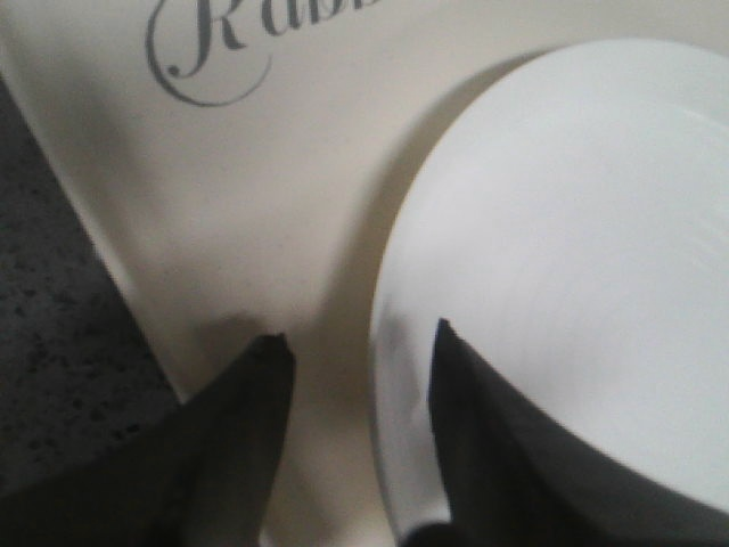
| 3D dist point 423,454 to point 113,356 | 3.0 in |
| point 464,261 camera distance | 5.9 in |
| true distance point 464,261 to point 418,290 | 0.6 in |
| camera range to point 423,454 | 5.4 in |
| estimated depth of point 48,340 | 4.8 in |
